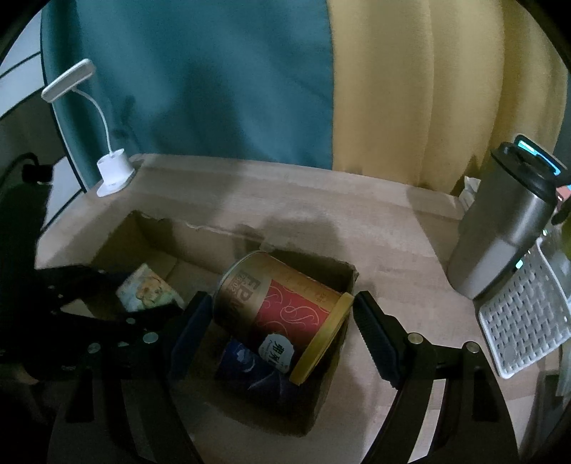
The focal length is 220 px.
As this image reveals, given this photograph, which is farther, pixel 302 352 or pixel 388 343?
pixel 302 352

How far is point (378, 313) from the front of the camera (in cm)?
8.8

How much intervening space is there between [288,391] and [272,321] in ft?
0.269

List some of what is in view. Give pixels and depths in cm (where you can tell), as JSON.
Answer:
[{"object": "red-and-gold canister", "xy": [281, 303], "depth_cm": 10.1}, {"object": "dark blue packet", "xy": [246, 363], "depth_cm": 15.0}, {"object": "steel tumbler", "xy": [506, 228]}, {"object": "white clip lamp", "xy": [112, 171], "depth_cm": 40.1}, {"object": "pale wooden bench", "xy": [321, 199], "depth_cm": 33.1}, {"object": "white woven basket", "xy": [518, 332]}]

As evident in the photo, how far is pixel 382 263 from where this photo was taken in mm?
237

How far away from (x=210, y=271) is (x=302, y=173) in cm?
24.6

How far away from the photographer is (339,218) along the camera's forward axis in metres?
0.298

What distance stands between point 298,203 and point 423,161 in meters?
0.228

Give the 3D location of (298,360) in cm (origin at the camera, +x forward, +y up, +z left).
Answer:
(9.1, -5.8, -0.8)

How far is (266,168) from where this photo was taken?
0.414m

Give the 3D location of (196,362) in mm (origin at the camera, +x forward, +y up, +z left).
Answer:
(163, -114, 76)

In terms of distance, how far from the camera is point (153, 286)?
0.159 m

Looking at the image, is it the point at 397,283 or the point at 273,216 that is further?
the point at 273,216

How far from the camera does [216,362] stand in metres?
0.161

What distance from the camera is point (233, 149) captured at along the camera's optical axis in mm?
438

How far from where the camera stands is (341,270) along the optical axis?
161 millimetres

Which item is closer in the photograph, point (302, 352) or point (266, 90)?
point (302, 352)

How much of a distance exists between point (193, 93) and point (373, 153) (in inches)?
14.15
